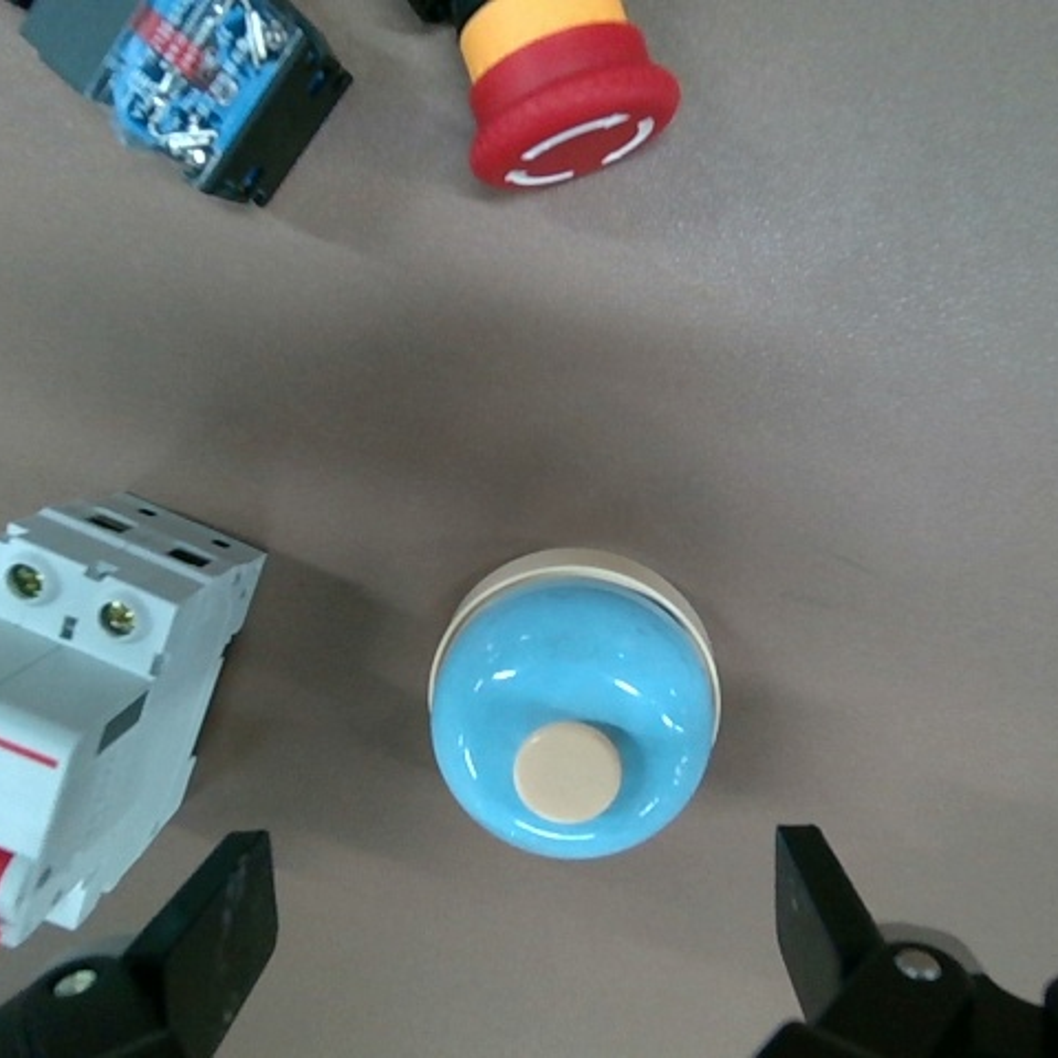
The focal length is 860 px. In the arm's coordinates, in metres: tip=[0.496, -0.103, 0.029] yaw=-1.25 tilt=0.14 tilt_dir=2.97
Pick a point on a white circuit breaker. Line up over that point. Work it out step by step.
White circuit breaker: pixel (34, 721)
Going straight down, the gripper lands at: (525, 836)
Error right in the picture ≈ -0.076 m
Error up in the picture ≈ 0.036 m
Picture right, in the arm's axes = (cos(yaw), sin(yaw)) = (cos(-1.25), sin(-1.25)) = (0.315, -0.949)
Picture up, in the arm's axes = (-sin(yaw), cos(yaw)) = (0.949, 0.315)
Move = error right × picture right + error up × picture up = -0.076 × (0.315, -0.949) + 0.036 × (0.949, 0.315) = (0.010, 0.083) m
New position = tip + move = (0.496, -0.103) + (0.010, 0.083) = (0.506, -0.020) m
Distance to move = √(0.010² + 0.083²) = 0.084 m
Lined up to begin with (within 0.02 m)? 0.084 ≥ 0.02, so no
